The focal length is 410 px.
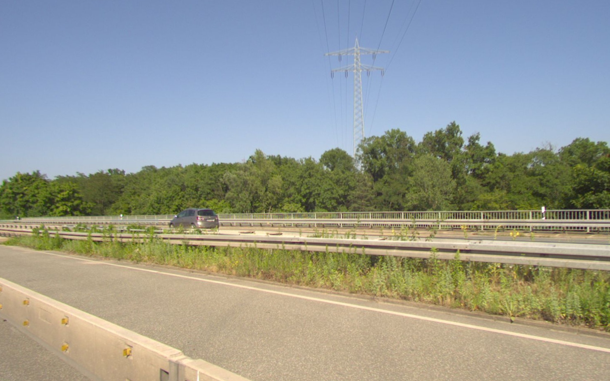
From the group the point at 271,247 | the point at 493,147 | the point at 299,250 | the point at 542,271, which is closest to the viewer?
the point at 542,271

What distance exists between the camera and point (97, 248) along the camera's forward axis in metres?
17.6

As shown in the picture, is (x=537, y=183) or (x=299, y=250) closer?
(x=299, y=250)

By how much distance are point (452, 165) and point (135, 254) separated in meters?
64.3

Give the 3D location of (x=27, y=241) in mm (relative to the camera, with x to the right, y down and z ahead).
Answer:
(-14923, 2673, 22875)

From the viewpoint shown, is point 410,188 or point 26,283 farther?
point 410,188

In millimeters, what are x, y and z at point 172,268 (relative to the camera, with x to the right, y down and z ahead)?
(-3706, 2141, 11674)

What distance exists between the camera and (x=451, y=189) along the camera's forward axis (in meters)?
65.2

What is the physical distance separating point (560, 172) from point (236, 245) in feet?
215

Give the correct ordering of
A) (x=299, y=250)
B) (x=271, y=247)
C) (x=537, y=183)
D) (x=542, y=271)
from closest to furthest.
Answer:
(x=542, y=271) → (x=299, y=250) → (x=271, y=247) → (x=537, y=183)

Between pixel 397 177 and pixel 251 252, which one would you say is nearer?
pixel 251 252

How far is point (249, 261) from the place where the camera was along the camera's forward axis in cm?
1105

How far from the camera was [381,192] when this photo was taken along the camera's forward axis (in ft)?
241

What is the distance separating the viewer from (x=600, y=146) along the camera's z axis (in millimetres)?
67732

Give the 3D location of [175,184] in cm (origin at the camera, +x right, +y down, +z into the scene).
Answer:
(-2485, -103, 8066)

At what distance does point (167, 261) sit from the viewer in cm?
1209

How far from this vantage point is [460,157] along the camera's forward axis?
74265 mm

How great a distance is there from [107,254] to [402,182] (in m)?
66.5

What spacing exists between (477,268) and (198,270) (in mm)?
6863

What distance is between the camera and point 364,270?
27.4ft

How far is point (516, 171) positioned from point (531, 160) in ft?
10.2

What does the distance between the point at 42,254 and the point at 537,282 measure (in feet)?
65.6

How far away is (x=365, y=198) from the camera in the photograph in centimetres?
6662
